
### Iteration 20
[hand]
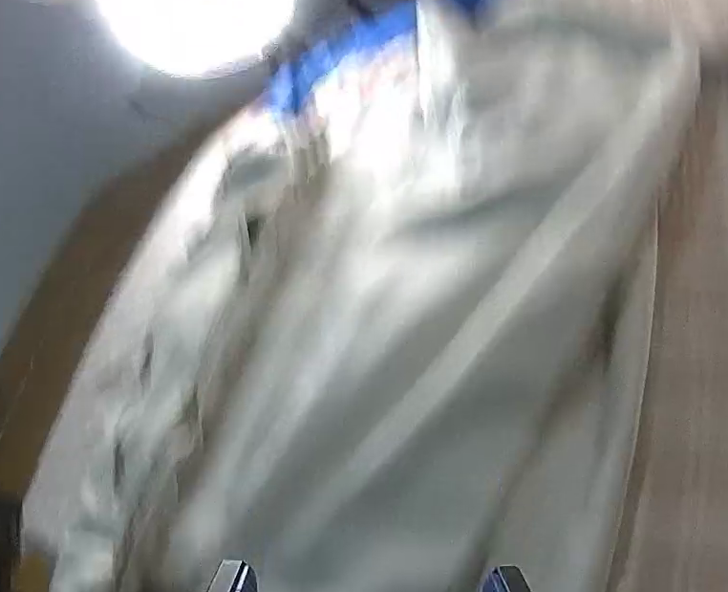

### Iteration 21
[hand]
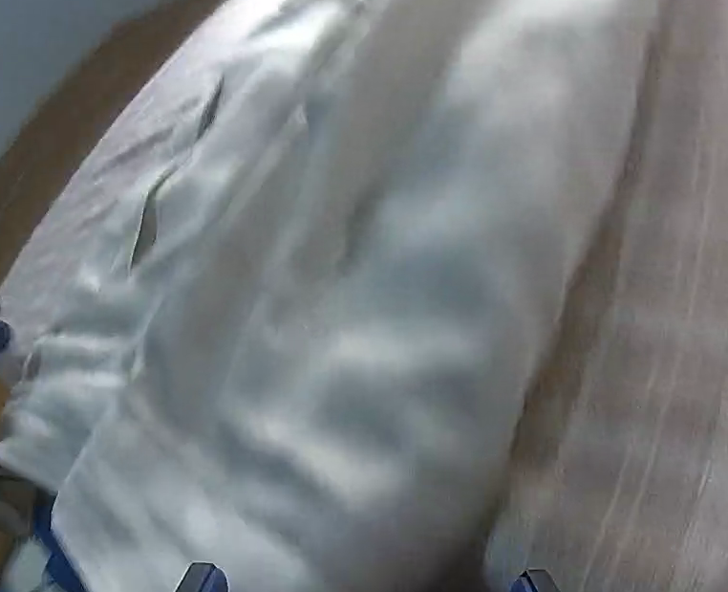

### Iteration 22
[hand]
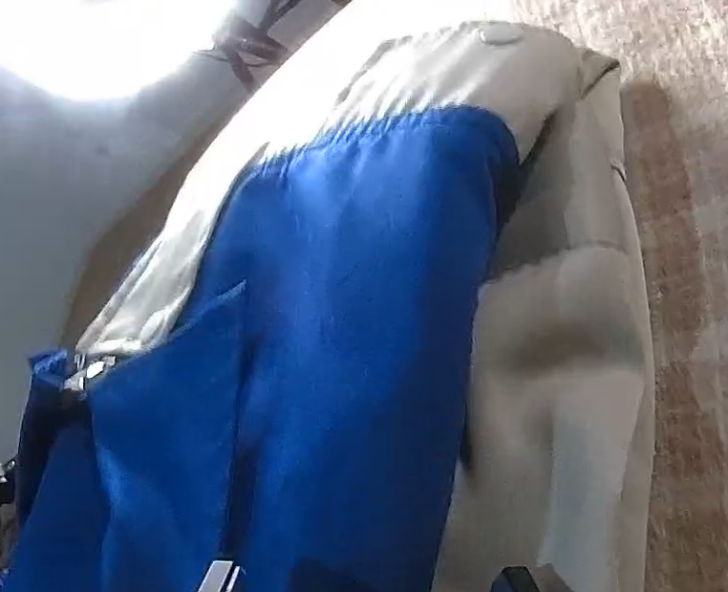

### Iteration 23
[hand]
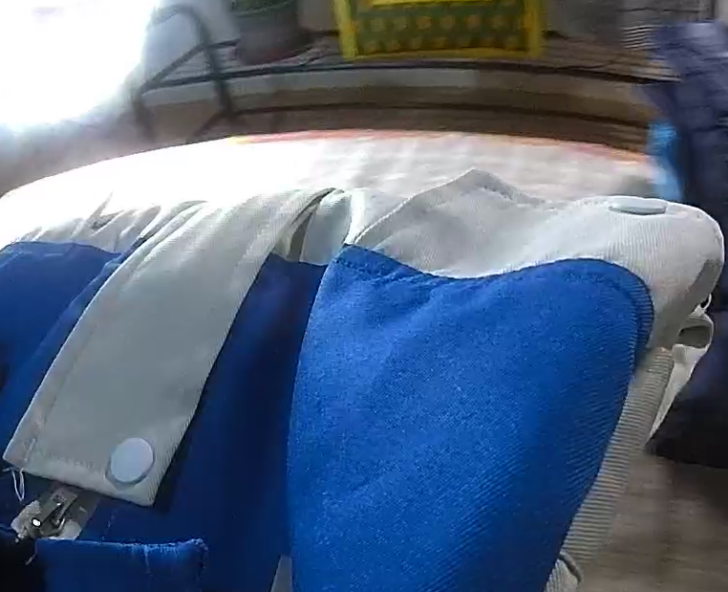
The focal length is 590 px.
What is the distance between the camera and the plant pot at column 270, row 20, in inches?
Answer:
Roughly 42.6 in.
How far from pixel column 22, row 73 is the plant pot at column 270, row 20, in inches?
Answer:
Roughly 21.9 in.
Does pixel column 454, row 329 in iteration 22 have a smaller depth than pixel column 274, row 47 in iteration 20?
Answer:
Yes.
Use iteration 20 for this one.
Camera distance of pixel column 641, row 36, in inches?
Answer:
Roughly 13.0 in.
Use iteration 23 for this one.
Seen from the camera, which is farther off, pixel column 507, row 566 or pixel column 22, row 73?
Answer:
Pixel column 22, row 73.
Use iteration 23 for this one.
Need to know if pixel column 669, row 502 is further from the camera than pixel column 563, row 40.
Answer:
No.
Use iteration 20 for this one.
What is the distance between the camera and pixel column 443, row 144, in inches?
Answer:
Roughly 15.8 in.
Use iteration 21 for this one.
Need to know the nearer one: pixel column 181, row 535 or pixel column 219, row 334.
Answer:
Pixel column 181, row 535.
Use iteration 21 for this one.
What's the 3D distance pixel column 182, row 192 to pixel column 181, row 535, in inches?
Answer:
Roughly 6.4 in.
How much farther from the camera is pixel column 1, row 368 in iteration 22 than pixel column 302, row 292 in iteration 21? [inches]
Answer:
72.3 in.
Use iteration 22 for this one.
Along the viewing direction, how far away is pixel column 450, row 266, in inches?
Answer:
Roughly 4.9 in.
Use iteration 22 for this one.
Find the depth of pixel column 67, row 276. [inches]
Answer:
Roughly 89.7 in.
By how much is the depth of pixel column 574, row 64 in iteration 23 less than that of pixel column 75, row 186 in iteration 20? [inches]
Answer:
59.3 in.
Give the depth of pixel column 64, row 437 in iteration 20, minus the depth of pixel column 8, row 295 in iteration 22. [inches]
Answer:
-59.6 in.
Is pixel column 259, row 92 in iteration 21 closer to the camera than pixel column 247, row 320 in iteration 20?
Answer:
Yes.
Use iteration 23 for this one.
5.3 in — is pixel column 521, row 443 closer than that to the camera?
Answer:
Yes.
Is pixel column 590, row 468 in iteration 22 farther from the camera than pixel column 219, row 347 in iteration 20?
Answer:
No.
